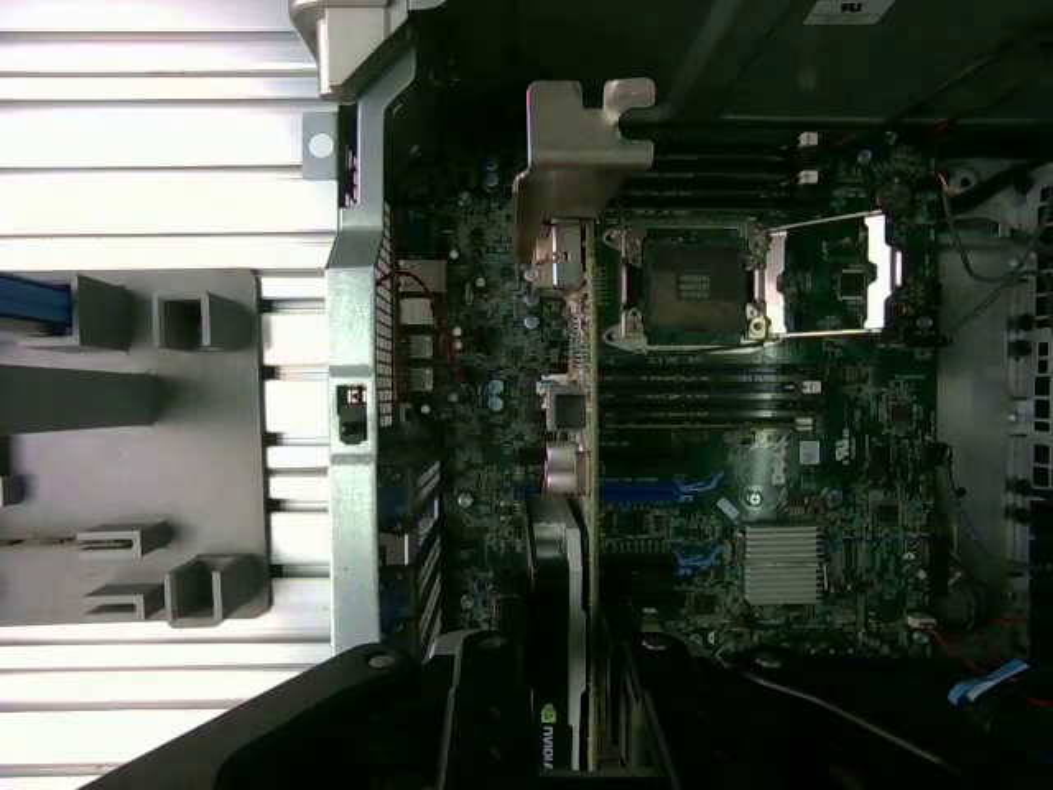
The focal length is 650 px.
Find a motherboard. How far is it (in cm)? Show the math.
Location: (759, 357)
Edges: (417, 398), (935, 398)
Apparent size = 935 - 417 = 518 px
Actual size: about 29.6 cm
Distance = focal length * actual size / apparent size = 650 * 29.6 / 518 = 37.1 cm
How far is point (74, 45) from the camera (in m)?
0.380
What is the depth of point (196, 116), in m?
0.381
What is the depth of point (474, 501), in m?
0.369
